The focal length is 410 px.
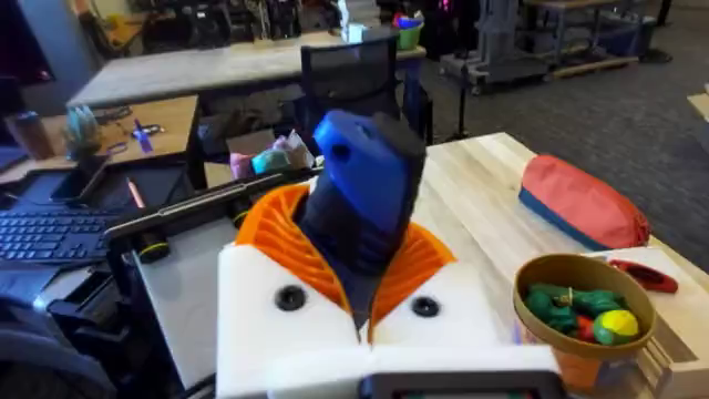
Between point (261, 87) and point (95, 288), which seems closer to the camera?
point (95, 288)

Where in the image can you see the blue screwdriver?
(366, 188)

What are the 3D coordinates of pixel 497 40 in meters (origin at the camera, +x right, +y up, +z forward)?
(1.359, 1.508, 3.979)

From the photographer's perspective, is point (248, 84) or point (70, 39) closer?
point (248, 84)

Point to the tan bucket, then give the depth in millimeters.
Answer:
(582, 316), 465 millimeters

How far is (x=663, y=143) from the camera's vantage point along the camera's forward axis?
2805 millimetres

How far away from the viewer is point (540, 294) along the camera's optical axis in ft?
1.540

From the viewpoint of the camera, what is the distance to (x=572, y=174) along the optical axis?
67.6 centimetres

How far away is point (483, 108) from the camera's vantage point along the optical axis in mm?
3575

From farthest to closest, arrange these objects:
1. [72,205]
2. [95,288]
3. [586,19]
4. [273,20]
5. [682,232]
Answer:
1. [586,19]
2. [273,20]
3. [682,232]
4. [72,205]
5. [95,288]

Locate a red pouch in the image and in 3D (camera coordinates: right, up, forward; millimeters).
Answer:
[582, 205], at (358, -19, 651)

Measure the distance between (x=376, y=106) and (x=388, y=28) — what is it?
628 millimetres

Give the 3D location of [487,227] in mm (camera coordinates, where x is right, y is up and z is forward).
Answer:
(227, -60, 715)

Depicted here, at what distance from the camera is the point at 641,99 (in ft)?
11.349

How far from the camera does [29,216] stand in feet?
2.676

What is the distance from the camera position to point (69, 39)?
2498mm

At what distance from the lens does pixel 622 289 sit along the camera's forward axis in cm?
46.8

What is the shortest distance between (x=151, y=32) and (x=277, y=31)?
1927 millimetres

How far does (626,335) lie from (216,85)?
2.061 m

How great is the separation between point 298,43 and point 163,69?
0.839m
